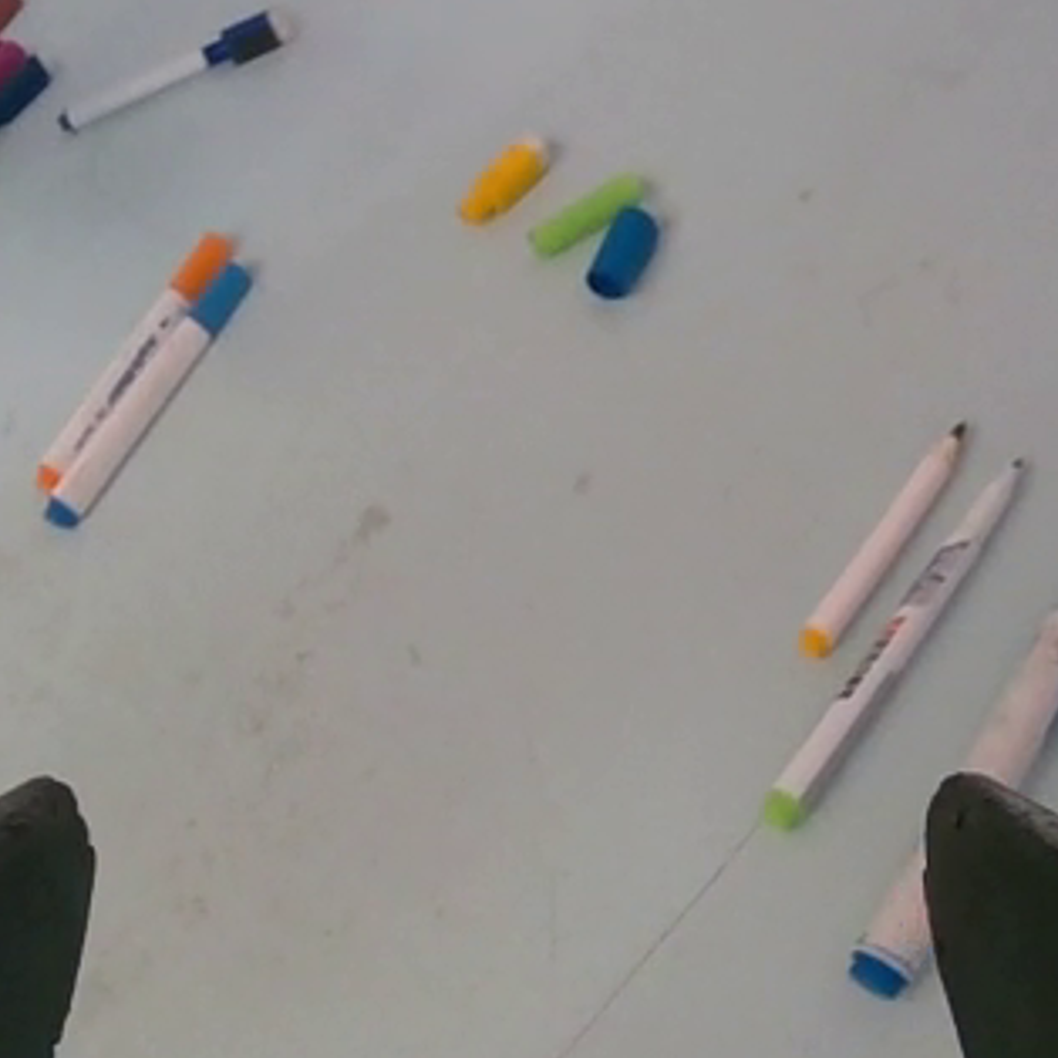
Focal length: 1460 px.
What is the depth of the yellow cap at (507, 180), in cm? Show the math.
Actual size ≈ 4.0 cm
Endpoints: (467, 221), (543, 145)
Size in pixels = √((543 − 467)² + (221 − 145)²) = 107 px
Distance from the camera = focal length × actual size ÷ size in pixels = 1460 × 4.0 ÷ 107 = 54.6 cm
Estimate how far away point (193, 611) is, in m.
0.48
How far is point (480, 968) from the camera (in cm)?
39.2
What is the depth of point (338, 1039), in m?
0.39
